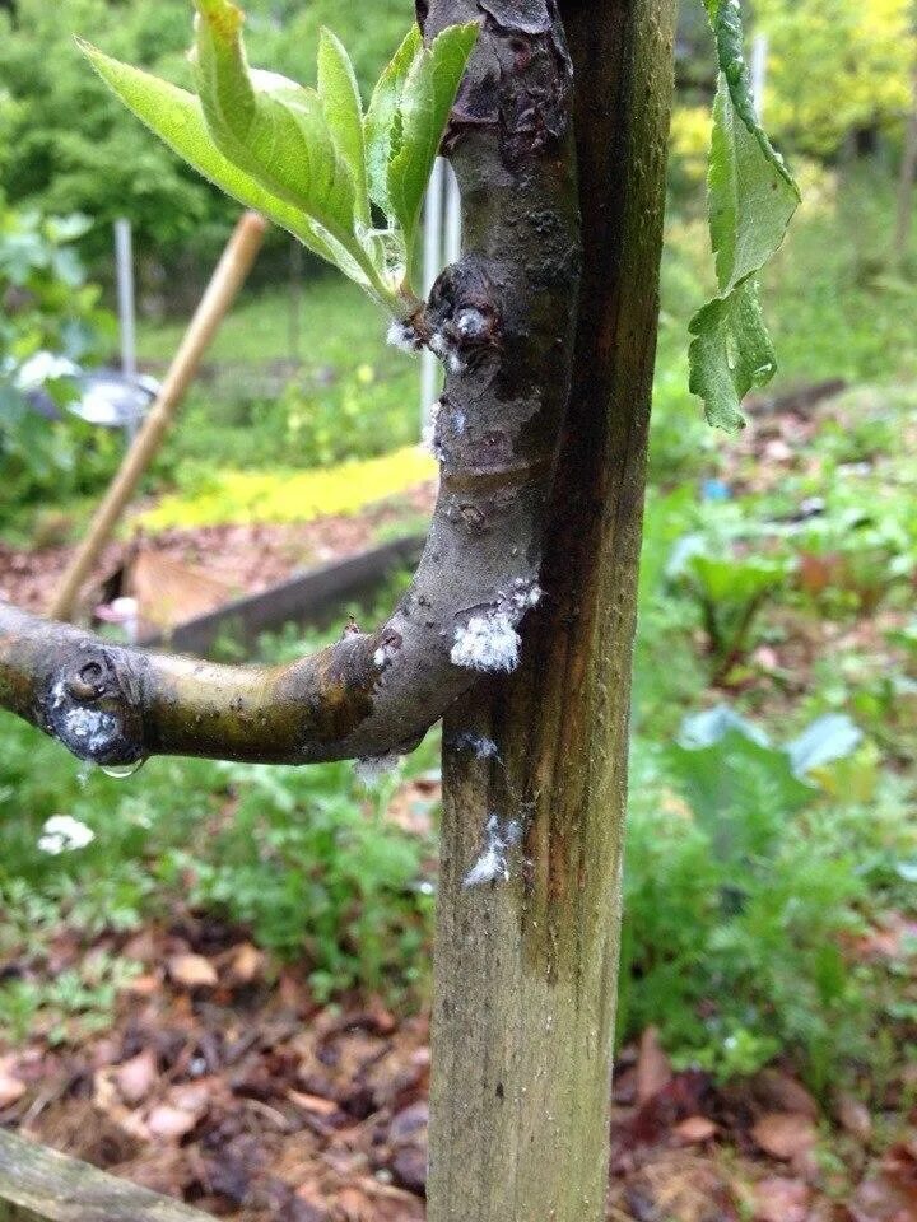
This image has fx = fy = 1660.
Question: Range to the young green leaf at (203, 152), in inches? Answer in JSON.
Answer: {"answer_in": 12.4}

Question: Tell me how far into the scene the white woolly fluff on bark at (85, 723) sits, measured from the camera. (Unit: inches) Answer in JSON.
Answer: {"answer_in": 13.0}

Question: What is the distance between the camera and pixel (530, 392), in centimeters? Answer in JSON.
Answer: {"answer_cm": 31.5}

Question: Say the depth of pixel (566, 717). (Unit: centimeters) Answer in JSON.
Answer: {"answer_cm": 33.0}

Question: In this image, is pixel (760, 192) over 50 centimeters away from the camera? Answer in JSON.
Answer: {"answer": false}

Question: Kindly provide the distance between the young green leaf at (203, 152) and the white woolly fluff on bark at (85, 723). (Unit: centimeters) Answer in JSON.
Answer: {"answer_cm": 11.4}

